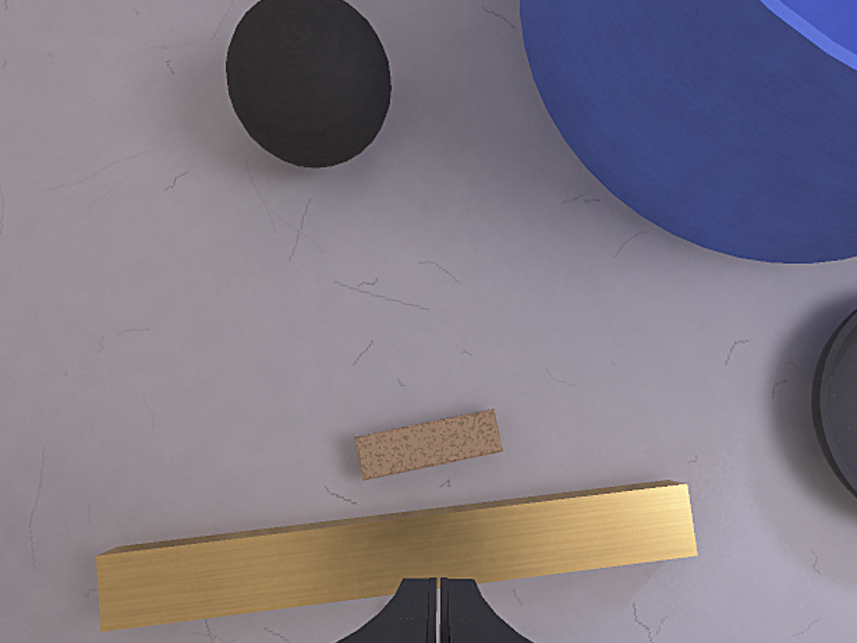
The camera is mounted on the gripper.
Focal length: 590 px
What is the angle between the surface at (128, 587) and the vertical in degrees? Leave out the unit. 90
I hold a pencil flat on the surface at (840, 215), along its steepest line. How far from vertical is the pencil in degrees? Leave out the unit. 2
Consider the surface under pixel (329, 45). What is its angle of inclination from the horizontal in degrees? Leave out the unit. 23
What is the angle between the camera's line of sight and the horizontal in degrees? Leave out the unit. 80
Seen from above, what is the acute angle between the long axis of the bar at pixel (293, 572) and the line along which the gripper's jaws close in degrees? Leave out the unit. 7
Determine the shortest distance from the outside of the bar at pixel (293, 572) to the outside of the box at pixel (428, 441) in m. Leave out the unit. 0.014
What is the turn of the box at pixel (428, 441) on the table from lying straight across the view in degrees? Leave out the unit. 11
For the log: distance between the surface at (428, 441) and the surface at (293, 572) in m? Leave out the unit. 0.066
